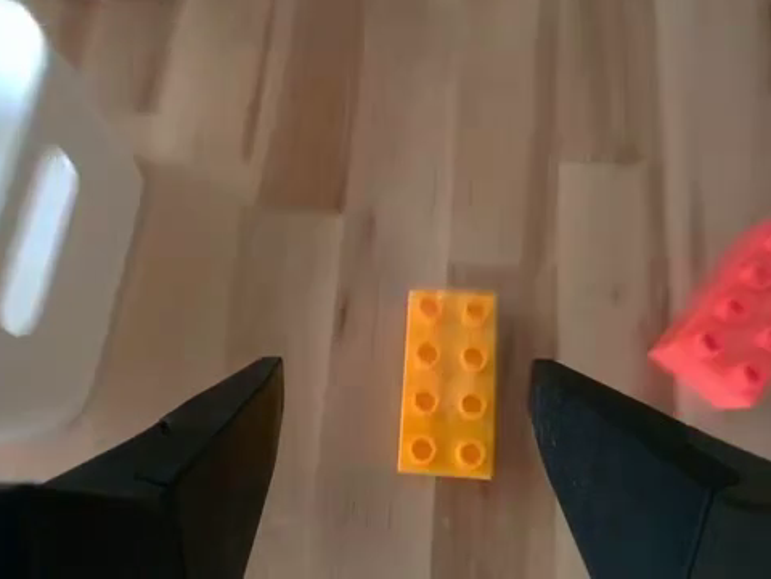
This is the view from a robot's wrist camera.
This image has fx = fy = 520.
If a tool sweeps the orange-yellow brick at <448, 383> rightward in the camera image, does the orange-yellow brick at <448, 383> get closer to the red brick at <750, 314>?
Yes.

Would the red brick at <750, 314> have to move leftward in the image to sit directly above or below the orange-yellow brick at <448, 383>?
Yes.

